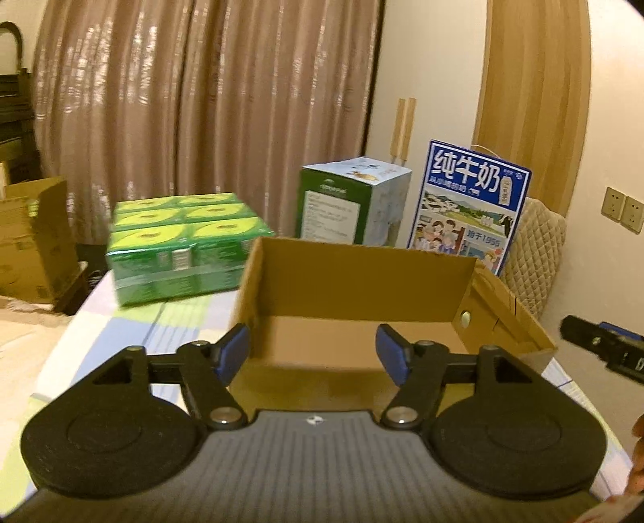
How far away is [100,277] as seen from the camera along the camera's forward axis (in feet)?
3.687

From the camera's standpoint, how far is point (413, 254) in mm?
400

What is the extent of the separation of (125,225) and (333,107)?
1.160m

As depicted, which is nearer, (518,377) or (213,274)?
(518,377)

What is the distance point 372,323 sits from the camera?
44.9 cm

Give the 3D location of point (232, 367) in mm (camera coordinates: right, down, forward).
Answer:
(-31, 43, 107)

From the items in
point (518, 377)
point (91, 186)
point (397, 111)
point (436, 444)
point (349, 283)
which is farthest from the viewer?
point (91, 186)

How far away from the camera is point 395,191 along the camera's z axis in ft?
1.769

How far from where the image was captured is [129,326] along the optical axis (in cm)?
36.3

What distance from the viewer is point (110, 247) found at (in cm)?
36.2

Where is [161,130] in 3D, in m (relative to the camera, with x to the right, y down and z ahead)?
(-0.722, -0.595, 1.203)

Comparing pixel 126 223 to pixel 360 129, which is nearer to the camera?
pixel 126 223

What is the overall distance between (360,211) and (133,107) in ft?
4.253

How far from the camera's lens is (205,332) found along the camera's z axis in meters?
0.388

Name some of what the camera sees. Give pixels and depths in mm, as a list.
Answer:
- green-and-white milk carton case [349,201]: 443 mm
- open brown cardboard box [362,282]: 416 mm
- blue milk case [471,204]: 552 mm

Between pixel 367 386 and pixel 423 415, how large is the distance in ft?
0.550

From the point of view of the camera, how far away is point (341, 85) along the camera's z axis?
1253 mm

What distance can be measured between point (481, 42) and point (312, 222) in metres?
0.620
